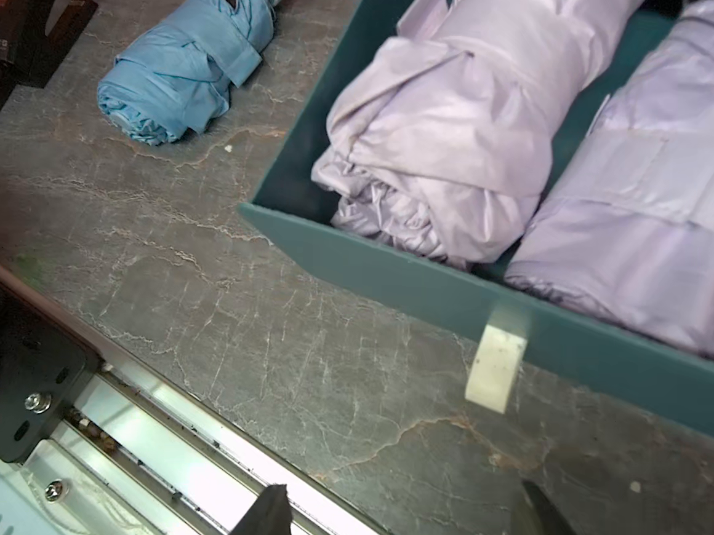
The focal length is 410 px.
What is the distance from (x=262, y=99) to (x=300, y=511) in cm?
27.9

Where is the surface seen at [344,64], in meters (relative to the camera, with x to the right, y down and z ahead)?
(-0.004, -0.071, 0.158)

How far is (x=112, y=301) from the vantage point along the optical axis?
303mm

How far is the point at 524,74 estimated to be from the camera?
0.133 meters

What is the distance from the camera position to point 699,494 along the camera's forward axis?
18.4 cm

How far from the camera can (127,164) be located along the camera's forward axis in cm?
34.8

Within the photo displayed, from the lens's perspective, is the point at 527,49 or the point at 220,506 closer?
the point at 527,49

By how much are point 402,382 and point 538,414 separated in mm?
76

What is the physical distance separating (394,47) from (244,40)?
23.5cm

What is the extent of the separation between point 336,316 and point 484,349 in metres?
0.140

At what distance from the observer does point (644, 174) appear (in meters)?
0.123

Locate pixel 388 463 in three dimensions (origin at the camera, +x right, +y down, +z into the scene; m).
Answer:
(0.018, 0.099, 0.223)

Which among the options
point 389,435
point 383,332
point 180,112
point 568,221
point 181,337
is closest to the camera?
point 568,221

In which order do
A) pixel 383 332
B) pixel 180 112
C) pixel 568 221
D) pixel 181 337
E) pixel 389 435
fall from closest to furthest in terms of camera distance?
pixel 568 221, pixel 389 435, pixel 383 332, pixel 181 337, pixel 180 112

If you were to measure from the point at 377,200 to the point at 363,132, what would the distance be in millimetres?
22

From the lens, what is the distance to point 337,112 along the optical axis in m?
0.146

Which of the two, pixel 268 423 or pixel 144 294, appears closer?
pixel 268 423

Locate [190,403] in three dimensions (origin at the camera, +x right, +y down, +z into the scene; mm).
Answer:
(-100, 78, 263)

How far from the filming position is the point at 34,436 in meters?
0.267

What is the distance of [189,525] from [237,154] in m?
0.232

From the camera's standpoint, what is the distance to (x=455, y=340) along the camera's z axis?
23.8 centimetres

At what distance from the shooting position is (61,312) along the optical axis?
0.310 meters
